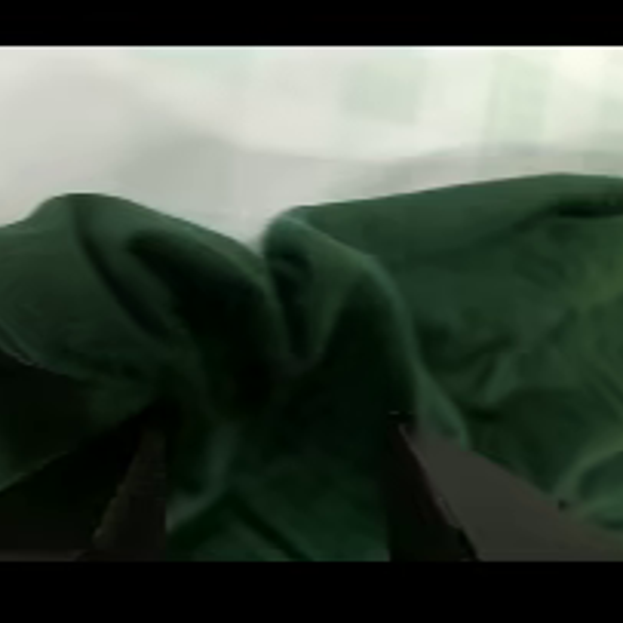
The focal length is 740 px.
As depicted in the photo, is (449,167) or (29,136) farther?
(449,167)

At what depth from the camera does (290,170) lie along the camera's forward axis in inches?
9.82

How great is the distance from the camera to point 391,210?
279 mm

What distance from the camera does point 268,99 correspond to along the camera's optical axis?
0.786ft

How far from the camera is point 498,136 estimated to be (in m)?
0.31

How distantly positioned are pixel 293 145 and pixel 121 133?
0.203 ft

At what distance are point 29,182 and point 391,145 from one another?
13.5 centimetres

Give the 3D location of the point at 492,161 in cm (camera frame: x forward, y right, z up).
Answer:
(31.3, 7.6, 6.3)

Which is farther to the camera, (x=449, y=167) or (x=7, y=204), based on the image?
(x=449, y=167)

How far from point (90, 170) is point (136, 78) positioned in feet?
0.10

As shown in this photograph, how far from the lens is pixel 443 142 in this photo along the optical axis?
0.962ft

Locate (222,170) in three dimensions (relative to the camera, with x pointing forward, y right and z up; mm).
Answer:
(233, -28, 45)

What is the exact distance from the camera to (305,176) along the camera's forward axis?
0.25 metres

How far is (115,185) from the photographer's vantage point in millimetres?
212

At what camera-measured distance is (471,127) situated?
301mm

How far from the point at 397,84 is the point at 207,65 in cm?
8.1

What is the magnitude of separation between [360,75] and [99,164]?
0.10 m

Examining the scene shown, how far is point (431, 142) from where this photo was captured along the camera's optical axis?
28.9cm

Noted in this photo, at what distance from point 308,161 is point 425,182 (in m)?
0.06

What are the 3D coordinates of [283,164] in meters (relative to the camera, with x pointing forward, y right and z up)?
(0.247, -0.009, 0.049)
